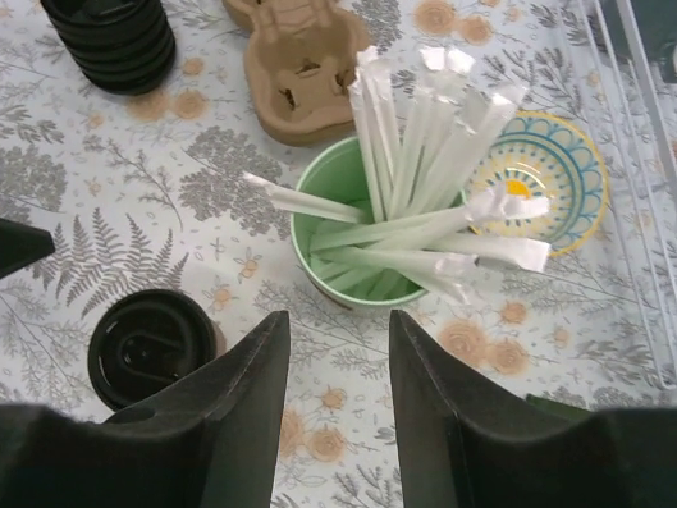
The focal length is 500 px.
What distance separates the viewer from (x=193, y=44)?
1.596ft

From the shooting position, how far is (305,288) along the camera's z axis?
1.460ft

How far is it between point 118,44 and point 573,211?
0.399m

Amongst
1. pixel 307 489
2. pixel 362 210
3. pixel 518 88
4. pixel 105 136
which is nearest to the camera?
pixel 518 88

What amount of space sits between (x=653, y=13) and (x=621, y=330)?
10.52 inches

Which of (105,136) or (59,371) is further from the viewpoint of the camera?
(105,136)

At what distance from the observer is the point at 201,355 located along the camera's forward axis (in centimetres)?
33.9

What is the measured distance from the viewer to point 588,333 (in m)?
0.433

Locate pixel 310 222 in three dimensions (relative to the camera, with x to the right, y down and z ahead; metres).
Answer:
(-0.020, -0.023, 0.359)

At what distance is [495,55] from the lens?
47.8 centimetres

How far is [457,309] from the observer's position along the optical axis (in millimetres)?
439

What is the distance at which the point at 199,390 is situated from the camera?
8.7cm

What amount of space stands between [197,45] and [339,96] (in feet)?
0.512

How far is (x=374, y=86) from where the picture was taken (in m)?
0.266

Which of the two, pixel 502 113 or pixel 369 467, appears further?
pixel 369 467

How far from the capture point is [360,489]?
1.365 feet

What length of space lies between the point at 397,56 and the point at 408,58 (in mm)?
11

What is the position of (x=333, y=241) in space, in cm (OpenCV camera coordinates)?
(-0.4, -1.0, 39.1)

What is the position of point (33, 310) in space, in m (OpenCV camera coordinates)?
(-0.272, 0.050, 0.446)

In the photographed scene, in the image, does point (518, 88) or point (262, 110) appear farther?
point (262, 110)

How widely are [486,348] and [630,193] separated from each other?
0.194 m

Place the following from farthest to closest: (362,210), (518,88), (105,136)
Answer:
(105,136), (362,210), (518,88)

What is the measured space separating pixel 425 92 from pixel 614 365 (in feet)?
1.011
